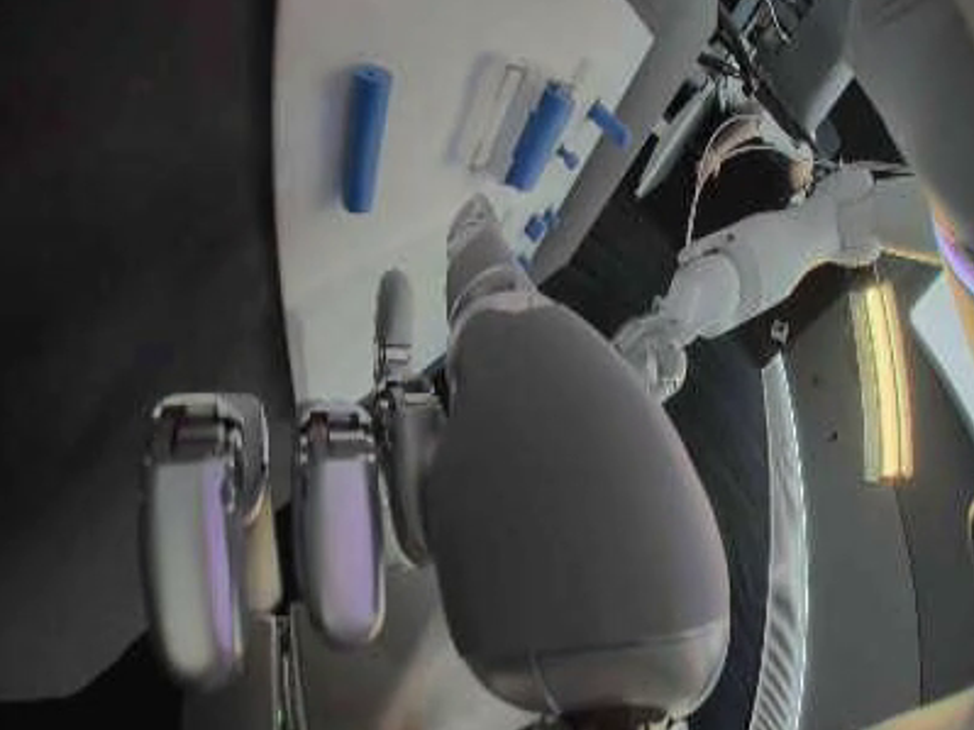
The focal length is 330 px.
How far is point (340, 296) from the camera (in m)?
0.187
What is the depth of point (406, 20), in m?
0.099
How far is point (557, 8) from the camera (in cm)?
14.5
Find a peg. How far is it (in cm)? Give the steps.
Pixel: (367, 137)
Endpoints: (355, 213), (372, 66)
Size in the image = √((372 - 355)² + (213 - 66)²) = 148 px
Physical size ≈ 5.0 cm
Distance from the camera = focal length × physical size / size in the image = 330 × 5.0 / 148 = 11.1 cm
